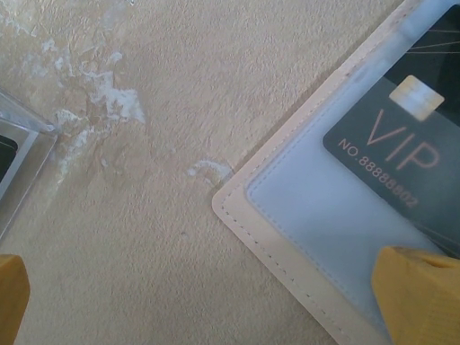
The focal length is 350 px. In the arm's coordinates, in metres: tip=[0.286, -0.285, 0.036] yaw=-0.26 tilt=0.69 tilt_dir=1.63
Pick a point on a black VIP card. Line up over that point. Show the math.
Black VIP card: pixel (410, 139)
Going straight down, the gripper lands at: (212, 256)
Gap right in the image: about 0.058 m
Gap up in the image: about 0.034 m
Image right, in the arm's axes = (cos(yaw), sin(yaw)) = (cos(-0.26), sin(-0.26)) = (0.966, -0.257)
Image up, in the arm's axes = (-sin(yaw), cos(yaw)) = (0.257, 0.966)
Move = gap right * image right + gap up * image up = 0.058 * (0.966, -0.257) + 0.034 * (0.257, 0.966) = (0.065, 0.018) m
Target = tip + move = (0.286, -0.285) + (0.065, 0.018) = (0.351, -0.267) m
Distance to move = sqrt(0.065^2 + 0.018^2) = 0.067 m
Lined up before moving (within 0.02 m)? 0.067 >= 0.02, so no
